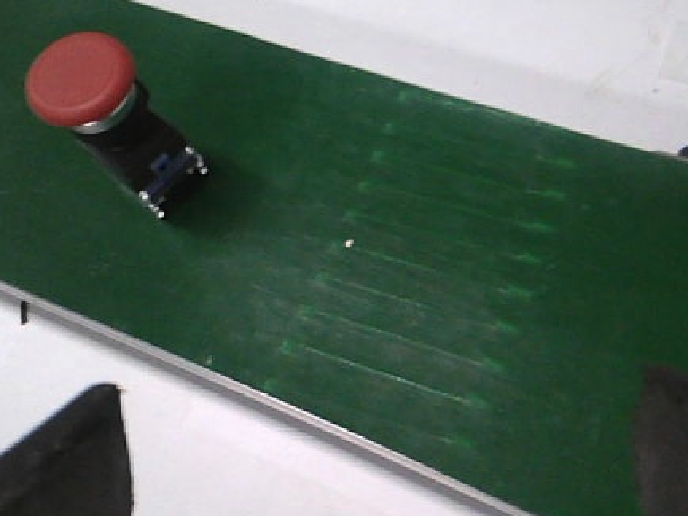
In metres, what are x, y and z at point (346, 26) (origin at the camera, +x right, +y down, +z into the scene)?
(0.001, -0.132, 0.441)

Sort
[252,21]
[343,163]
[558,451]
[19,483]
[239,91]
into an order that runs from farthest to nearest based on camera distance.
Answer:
1. [252,21]
2. [239,91]
3. [343,163]
4. [558,451]
5. [19,483]

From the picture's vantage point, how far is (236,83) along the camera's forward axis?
34.7cm

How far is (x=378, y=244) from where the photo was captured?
1.001ft

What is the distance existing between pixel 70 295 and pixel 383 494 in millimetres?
152

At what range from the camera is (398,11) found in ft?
1.441

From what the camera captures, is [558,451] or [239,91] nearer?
[558,451]

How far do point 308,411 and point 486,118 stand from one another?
13.7 cm

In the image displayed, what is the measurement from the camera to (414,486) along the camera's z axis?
33.7 centimetres

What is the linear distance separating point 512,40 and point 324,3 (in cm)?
11.2

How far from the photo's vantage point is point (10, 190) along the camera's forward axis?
0.345 m

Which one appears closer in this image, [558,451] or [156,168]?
[558,451]

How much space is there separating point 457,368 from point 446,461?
1.26 inches

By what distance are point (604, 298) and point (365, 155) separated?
0.110m

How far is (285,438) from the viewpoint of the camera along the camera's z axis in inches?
13.94

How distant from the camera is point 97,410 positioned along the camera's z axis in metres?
0.104

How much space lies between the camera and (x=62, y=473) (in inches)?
3.68

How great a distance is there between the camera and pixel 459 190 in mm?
308

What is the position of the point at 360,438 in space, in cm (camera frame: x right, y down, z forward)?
(0.6, 6.4, 28.0)

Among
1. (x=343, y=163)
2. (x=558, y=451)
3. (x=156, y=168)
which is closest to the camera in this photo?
(x=558, y=451)

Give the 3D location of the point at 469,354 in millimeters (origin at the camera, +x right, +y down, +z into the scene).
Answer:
(45, 35, 283)

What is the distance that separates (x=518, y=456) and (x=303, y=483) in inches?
4.47
